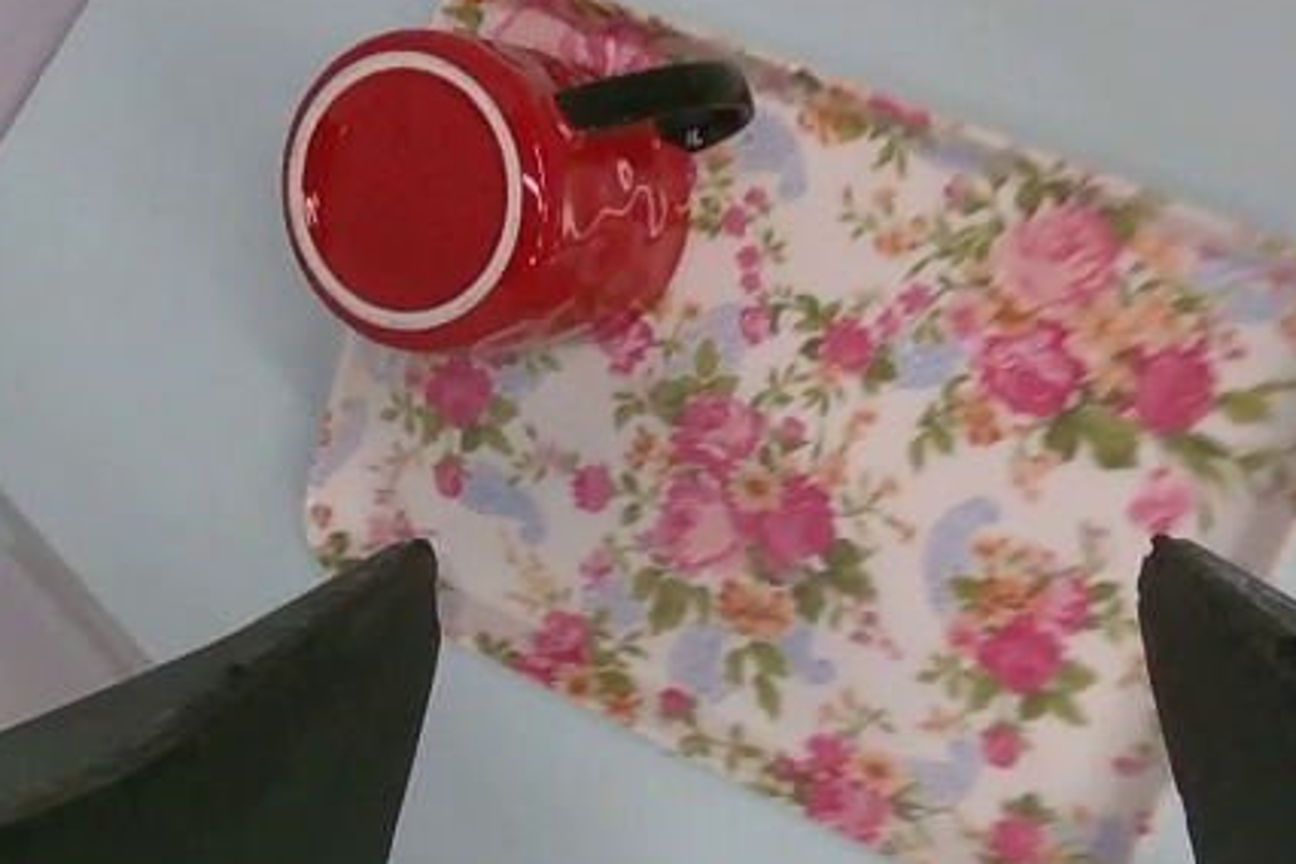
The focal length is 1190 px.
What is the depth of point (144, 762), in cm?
8.6
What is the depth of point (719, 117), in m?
0.347
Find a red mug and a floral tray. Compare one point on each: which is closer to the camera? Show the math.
Red mug: at (485, 196), depth ≈ 29.2 cm
Floral tray: at (816, 524), depth ≈ 37.3 cm
Comparison: 29.2 < 37.3
Closer: red mug
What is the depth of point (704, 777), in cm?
39.9
